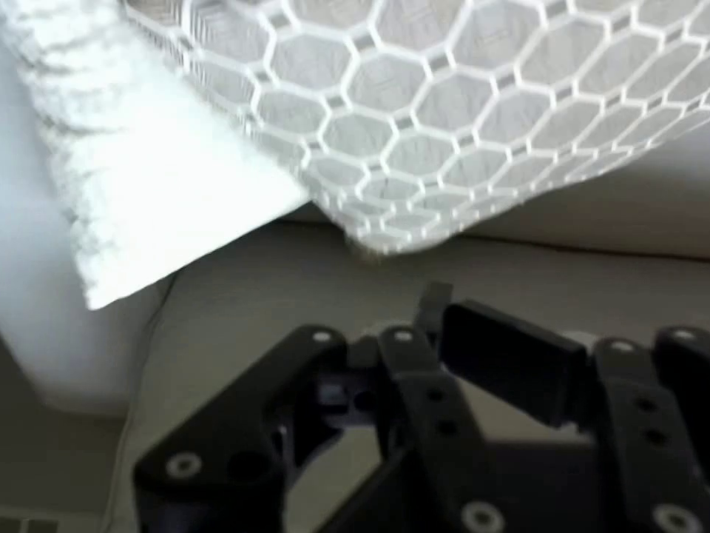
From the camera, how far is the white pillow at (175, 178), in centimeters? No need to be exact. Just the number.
43

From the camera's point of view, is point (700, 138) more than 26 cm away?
Yes.

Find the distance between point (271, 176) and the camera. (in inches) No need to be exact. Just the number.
19

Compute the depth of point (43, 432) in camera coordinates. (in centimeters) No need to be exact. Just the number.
87

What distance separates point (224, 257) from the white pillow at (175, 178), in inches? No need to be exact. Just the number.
7

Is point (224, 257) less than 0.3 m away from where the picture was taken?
No.

